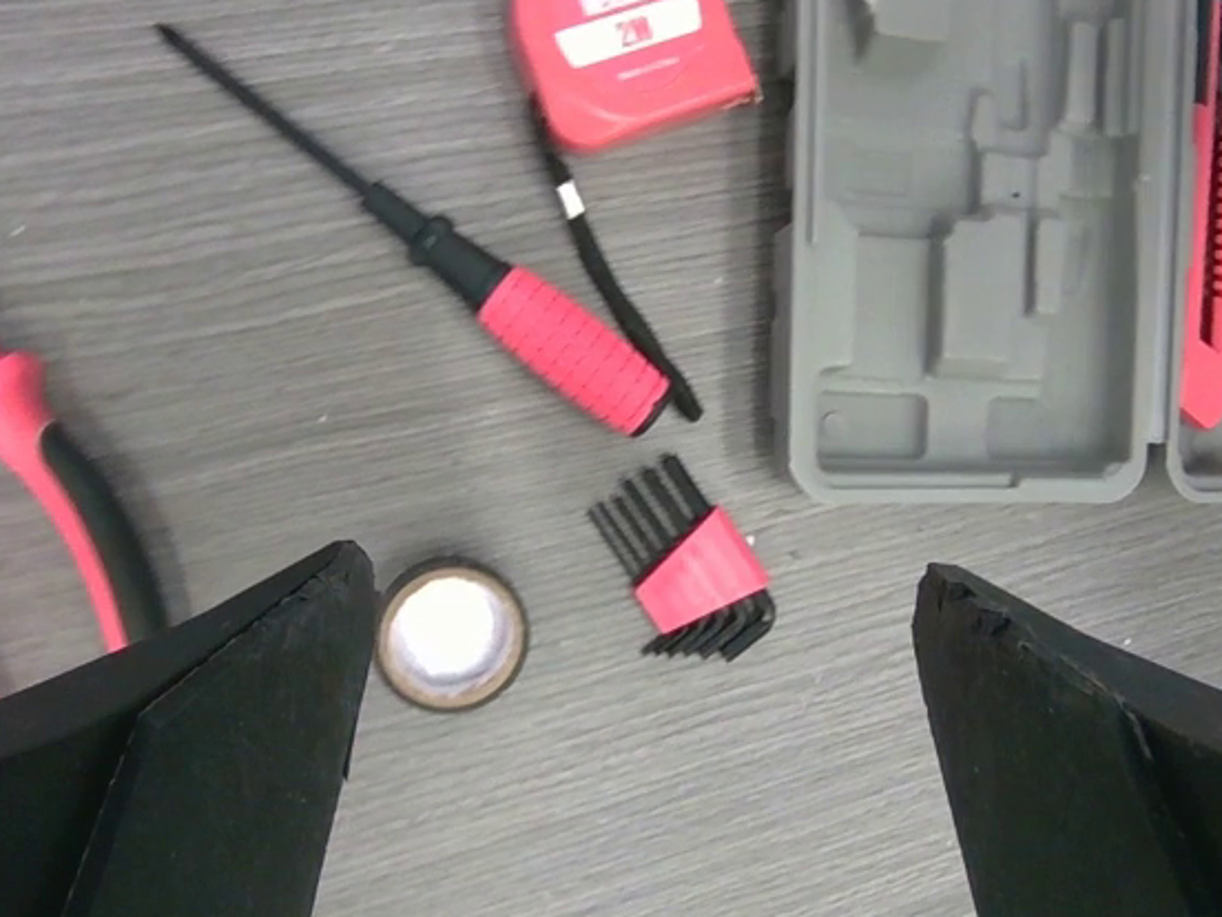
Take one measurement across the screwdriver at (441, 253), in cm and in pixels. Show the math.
Physical span ≈ 15.0 cm
Edges: (197, 70), (657, 415)
Apparent span = √((657 − 197)² + (415 − 70)²) = 575 px
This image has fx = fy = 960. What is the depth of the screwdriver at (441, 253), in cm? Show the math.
Distance from the camera = focal length × physical span / apparent span = 960 × 15.0 / 575 = 25.0 cm
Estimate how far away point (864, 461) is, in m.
0.297
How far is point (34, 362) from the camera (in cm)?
23.1
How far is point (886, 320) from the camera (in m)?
0.294
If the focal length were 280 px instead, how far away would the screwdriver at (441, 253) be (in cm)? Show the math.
Distance from the camera = focal length × physical span / apparent span = 280 × 15.0 / 575 = 7.3 cm
